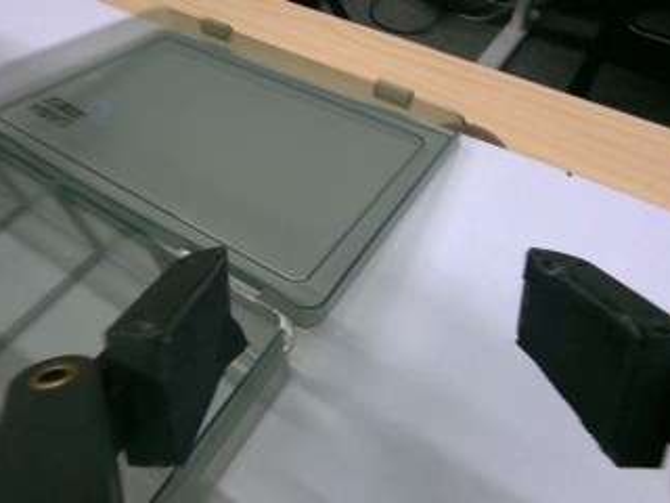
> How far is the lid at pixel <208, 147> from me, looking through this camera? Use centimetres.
Roughly 22.0 centimetres.
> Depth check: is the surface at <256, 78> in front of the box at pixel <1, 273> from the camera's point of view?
No.
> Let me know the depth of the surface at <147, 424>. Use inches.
Roughly 2.7 inches.
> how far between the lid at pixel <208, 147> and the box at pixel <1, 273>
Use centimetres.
Roughly 10.1 centimetres.
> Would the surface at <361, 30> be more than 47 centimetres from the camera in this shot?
No.
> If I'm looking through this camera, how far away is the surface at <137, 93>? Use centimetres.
Roughly 24.2 centimetres.
